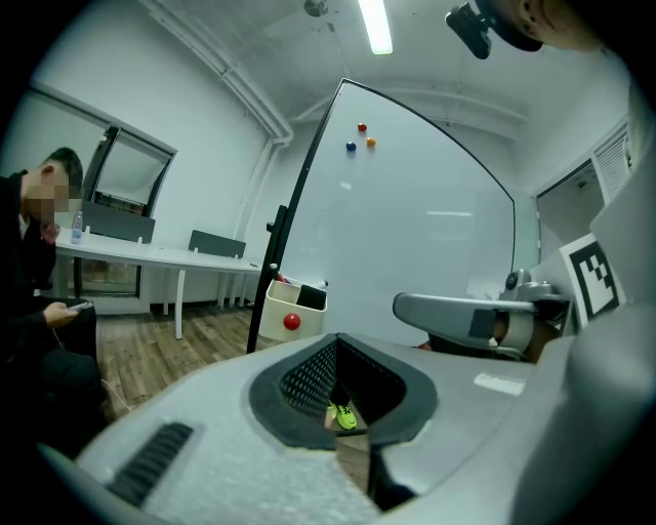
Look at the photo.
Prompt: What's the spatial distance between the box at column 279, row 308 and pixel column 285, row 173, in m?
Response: 2.50 metres

